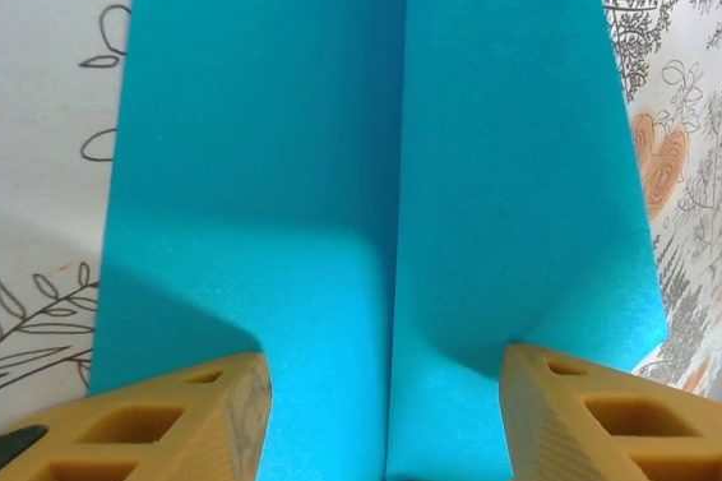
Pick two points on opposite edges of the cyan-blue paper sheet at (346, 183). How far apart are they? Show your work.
True span ≈ 8.3 cm
Endpoints: (112, 183), (639, 183)
Span in the image = 639 - 112 = 527 px
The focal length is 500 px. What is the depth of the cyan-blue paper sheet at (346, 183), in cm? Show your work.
Depth = focal length * true span / span in the image = 500 * 8.3 / 527 = 7.9 cm
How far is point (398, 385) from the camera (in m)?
0.110
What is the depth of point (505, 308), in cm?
9.5
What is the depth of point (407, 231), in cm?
9.7
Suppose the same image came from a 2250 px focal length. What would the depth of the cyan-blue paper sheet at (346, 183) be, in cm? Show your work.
Depth = focal length * true span / span in the image = 2250 * 8.3 / 527 = 35.4 cm
